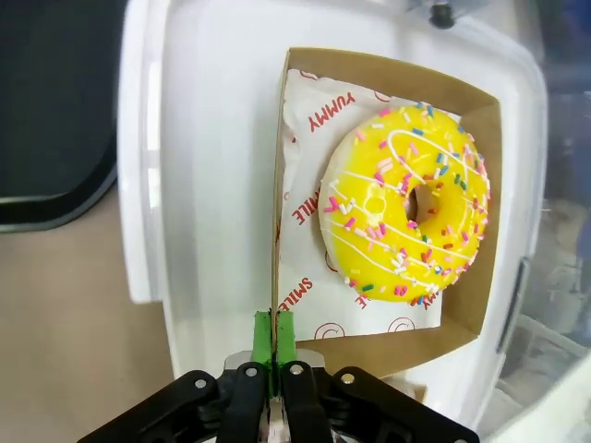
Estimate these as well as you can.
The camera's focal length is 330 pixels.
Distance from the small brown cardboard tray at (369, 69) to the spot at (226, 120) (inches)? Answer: 2.9 in
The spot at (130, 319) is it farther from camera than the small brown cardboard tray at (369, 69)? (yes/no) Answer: Yes
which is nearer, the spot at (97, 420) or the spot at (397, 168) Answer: The spot at (397, 168)
